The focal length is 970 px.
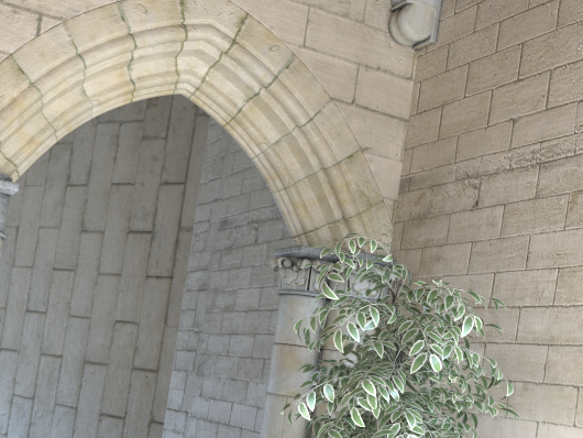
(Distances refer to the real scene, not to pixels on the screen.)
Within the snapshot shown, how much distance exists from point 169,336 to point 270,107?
2.75 meters

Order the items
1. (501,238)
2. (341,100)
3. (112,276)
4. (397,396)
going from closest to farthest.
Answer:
(397,396), (501,238), (341,100), (112,276)

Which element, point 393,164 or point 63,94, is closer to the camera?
point 63,94

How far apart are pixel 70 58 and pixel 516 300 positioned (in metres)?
1.96

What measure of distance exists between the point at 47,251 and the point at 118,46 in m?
3.91

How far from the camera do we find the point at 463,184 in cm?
414

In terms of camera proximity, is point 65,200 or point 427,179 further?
point 65,200

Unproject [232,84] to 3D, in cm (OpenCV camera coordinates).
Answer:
(-26, -59, 439)

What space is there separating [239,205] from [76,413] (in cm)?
216

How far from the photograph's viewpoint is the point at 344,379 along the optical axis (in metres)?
3.08

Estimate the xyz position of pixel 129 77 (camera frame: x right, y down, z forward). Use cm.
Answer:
(-69, -60, 418)

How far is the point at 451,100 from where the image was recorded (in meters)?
4.36

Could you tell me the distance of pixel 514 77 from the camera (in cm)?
401

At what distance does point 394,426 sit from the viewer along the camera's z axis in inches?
114

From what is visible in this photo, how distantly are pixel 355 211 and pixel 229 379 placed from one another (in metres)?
1.77

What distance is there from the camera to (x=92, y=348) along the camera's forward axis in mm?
7084

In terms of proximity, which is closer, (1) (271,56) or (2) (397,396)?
(2) (397,396)

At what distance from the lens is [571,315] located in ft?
11.2

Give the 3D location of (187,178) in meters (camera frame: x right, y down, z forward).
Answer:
(-0.74, -0.28, 6.93)

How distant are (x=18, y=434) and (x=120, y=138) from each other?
2427 millimetres

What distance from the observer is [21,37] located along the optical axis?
12.5 feet

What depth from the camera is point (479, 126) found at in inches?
163

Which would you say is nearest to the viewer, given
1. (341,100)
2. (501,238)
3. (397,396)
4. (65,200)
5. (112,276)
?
(397,396)
